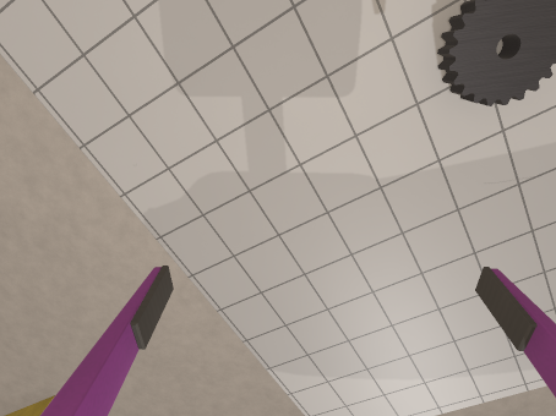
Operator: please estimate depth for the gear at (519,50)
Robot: Around 114 mm.
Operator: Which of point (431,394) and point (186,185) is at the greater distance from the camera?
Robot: I'd go with point (431,394).
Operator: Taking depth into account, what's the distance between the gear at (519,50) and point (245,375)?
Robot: About 1584 mm, straight-line.
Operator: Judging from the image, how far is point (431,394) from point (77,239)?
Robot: Around 1293 mm, point to point.
